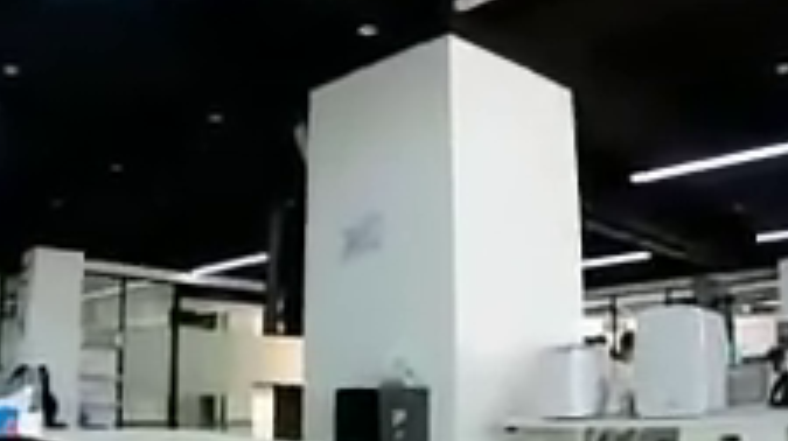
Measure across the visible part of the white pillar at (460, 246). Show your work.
Real size ≈ 146.8 cm
Opposite edges: (306, 246), (579, 246)
Apparent size = 579 - 306 = 273 px
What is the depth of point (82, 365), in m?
5.501
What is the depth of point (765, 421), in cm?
214.8
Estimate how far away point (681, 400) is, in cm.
246.1
